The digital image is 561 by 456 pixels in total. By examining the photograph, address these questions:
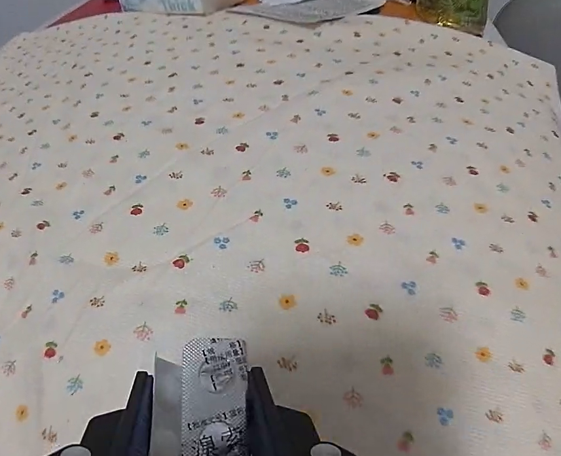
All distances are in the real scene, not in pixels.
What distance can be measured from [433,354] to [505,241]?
85mm

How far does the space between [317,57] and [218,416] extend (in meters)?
0.303

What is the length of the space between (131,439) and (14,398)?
106mm

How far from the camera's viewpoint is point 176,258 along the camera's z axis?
0.186 m

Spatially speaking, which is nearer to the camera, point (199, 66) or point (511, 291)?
point (511, 291)

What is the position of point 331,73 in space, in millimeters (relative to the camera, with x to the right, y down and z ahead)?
(45, -123, 305)

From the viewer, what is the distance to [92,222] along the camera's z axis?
204 mm

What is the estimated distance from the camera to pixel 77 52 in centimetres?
38.0

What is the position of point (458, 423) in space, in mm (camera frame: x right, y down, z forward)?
(74, 72, 134)

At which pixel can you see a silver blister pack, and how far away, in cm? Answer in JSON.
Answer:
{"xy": [214, 418], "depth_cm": 10.1}

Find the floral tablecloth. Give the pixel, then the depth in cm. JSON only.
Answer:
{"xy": [262, 195], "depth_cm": 21.3}

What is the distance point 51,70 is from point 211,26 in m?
0.177

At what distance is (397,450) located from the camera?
12.8cm

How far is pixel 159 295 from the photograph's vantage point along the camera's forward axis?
173 millimetres

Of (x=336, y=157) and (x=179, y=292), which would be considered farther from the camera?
(x=336, y=157)

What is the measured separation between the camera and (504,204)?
0.212m

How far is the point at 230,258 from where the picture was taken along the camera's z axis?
186 mm

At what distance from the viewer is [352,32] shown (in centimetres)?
36.1

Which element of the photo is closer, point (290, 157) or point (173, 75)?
point (290, 157)
